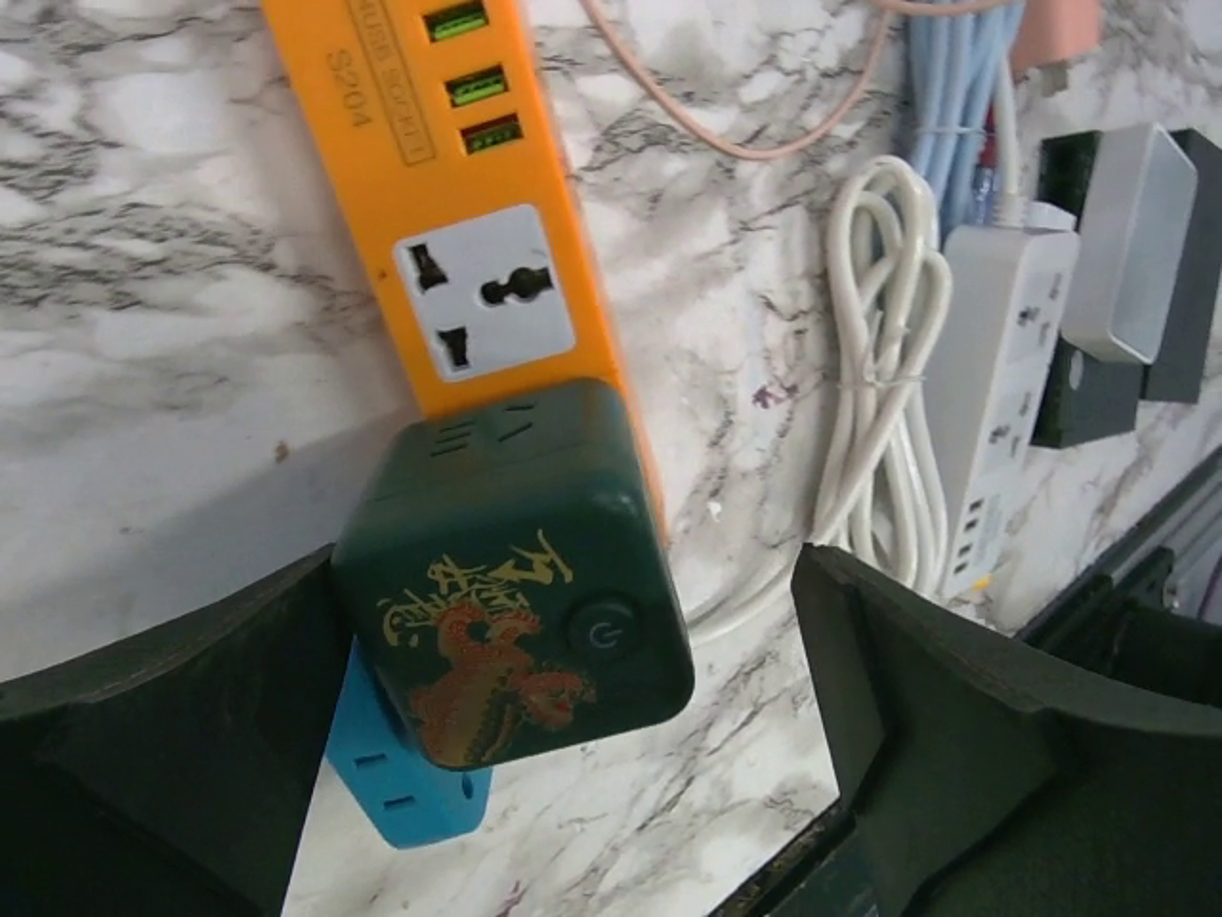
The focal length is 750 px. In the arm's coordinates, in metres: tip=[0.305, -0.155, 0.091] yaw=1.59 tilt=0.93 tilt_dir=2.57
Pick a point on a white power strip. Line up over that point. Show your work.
White power strip: pixel (986, 373)
Spot straight below the gripper: (583, 562)
Offset right in the image ≈ 0.211 m
Offset up in the image ≈ 0.035 m
Image right, in the arm's axes = (cos(yaw), sin(yaw)) = (cos(1.59), sin(1.59)) = (-0.019, 1.000)
Image up, in the arm's axes = (-sin(yaw), cos(yaw)) = (-1.000, -0.019)
Move = offset right × image right + offset up × image up = 0.211 × (-0.019, 1.000) + 0.035 × (-1.000, -0.019) = (-0.039, 0.210) m
New position = tip + move = (0.305, -0.155) + (-0.039, 0.210) = (0.266, 0.055) m
Distance to move = √((-0.039)² + 0.210²) = 0.214 m
Already lined up (within 0.02 m)? 0.214 ≥ 0.02, so no
